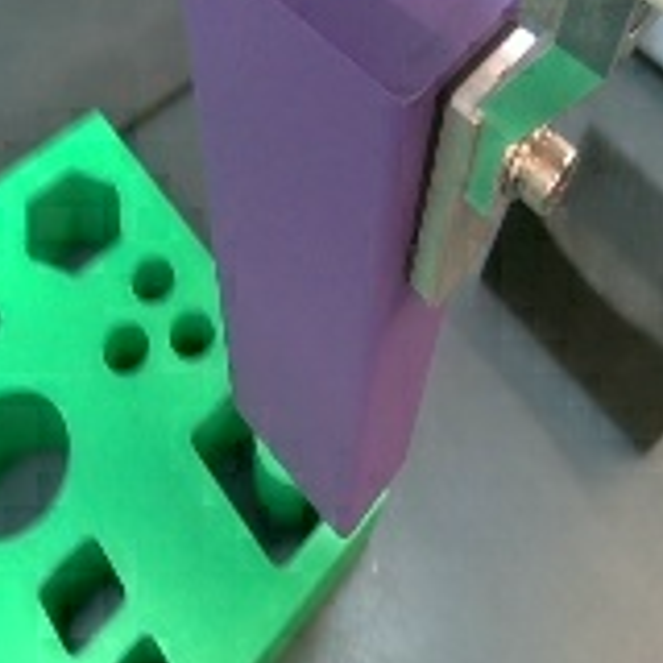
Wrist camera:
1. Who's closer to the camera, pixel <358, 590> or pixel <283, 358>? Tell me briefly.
Pixel <283, 358> is closer to the camera.
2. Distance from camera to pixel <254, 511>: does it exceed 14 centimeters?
yep
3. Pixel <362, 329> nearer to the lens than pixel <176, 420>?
yep
